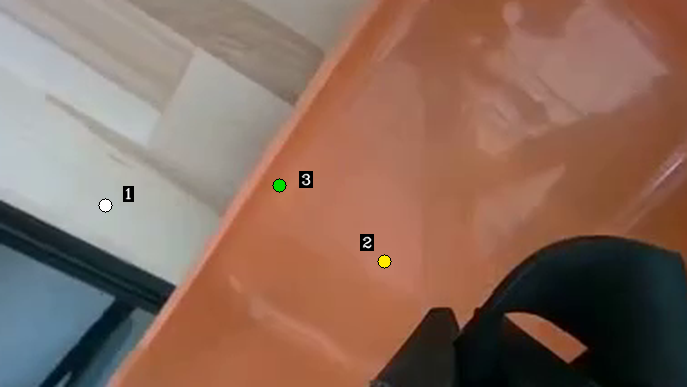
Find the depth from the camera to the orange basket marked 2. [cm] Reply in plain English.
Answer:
It's about 23.8cm away.
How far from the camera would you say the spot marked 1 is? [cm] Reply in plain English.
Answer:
Somewhere near 24.4cm.
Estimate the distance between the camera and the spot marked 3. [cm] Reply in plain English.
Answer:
I'd say 22.4cm.
